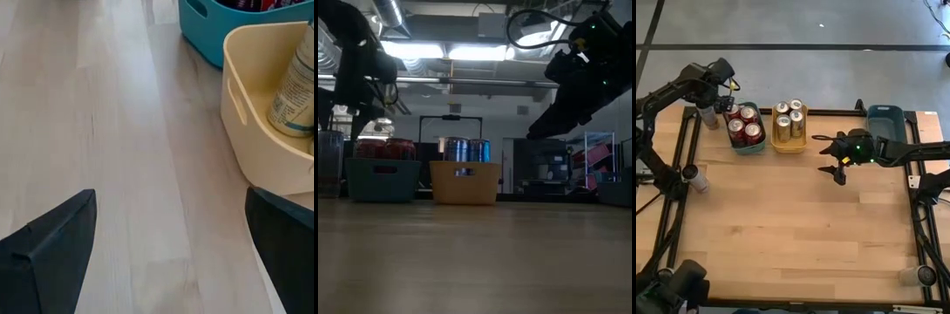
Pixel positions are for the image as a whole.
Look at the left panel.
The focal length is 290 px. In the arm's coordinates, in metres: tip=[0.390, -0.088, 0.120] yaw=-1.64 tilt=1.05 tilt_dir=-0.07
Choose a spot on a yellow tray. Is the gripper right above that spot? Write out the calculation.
Yellow tray: at (261, 148)
Where the gripper would land: (161, 288)
Gap right in the picture ≈ 0.070 m
Gap up in the picture ≈ 0.077 m
Picture right, in the arm's axes = (cos(yaw), sin(yaw)) = (cos(-1.64), sin(-1.64)) = (-0.069, -0.998)
Picture up, in the arm's axes = (-sin(yaw), cos(yaw)) = (0.998, -0.069)
Move = gap right * picture right + gap up * picture up = 0.070 * (-0.069, -0.998) + 0.077 * (0.998, -0.069) = (0.072, -0.075) m
New position = tip + move = (0.390, -0.088) + (0.072, -0.075) = (0.462, -0.163) m
Length of the move = sqrt(0.072^2 + (-0.075)^2) = 0.104 m
Lined up (within 0.02 m)? 0.104 >= 0.02, so no
